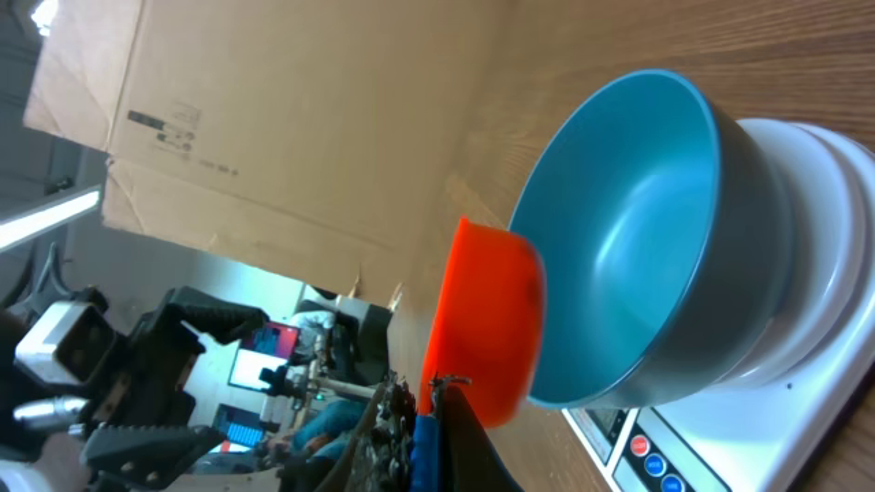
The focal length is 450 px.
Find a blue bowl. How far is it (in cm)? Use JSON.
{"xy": [651, 198], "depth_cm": 26.6}
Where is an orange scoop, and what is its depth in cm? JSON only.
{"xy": [484, 342], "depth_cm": 12.2}
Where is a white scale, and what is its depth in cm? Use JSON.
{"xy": [730, 439], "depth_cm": 19.8}
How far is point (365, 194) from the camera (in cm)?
103.5
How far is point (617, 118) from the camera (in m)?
0.246
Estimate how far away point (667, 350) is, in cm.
15.2
